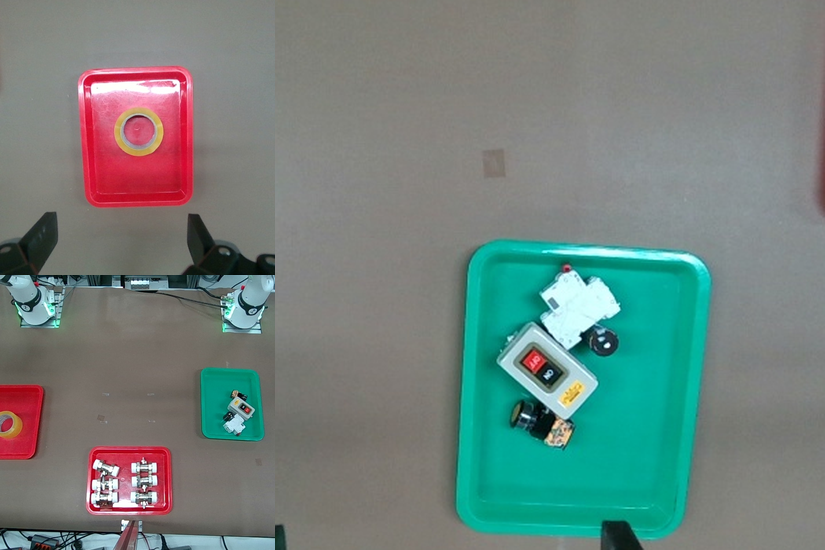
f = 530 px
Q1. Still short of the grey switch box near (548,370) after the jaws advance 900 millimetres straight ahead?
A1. no

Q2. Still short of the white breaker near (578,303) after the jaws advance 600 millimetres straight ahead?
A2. no

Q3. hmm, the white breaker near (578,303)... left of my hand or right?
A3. right

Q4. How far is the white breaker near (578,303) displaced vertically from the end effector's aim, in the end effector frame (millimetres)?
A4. up by 57 millimetres

